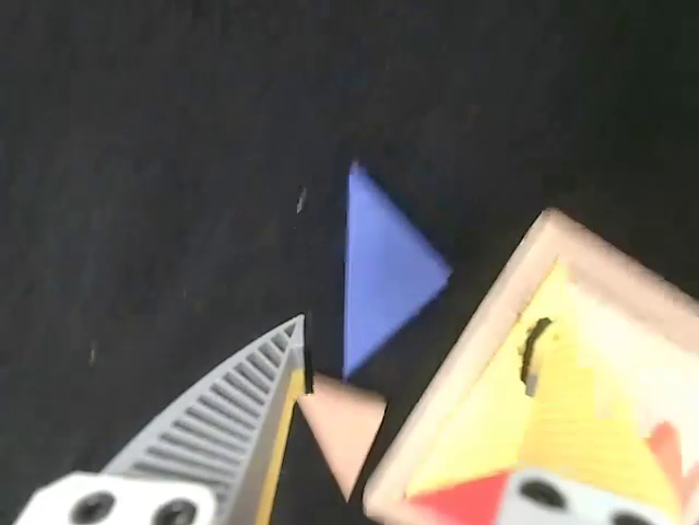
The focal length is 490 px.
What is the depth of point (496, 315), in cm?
18.0
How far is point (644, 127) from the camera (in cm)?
17.0
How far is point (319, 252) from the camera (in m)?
0.174
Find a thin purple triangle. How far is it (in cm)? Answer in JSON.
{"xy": [382, 269], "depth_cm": 17.7}
